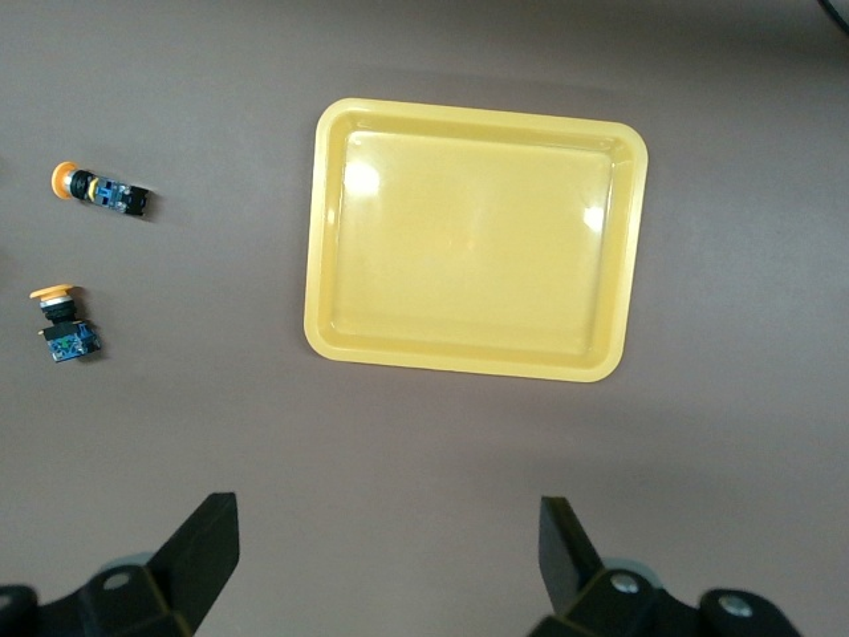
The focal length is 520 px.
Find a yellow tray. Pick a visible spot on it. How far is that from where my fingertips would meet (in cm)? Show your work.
Where the fingertips would meet: pixel (394, 507), depth ≈ 16.4 cm
Yellow tray: pixel (472, 232), depth ≈ 55.0 cm
Forward = object depth - fingertip depth = 55.0 - 16.4 = 38.6 cm
Right of the fingertips ≈ 5.9 cm
Down from the fingertips ≈ -15.3 cm
Distance = √(forward² + right² + down²) = √(38.6² + 5.9² + (-15.3)²) = 41.9 cm
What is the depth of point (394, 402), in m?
0.571
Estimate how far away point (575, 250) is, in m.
0.550
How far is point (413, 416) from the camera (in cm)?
57.3
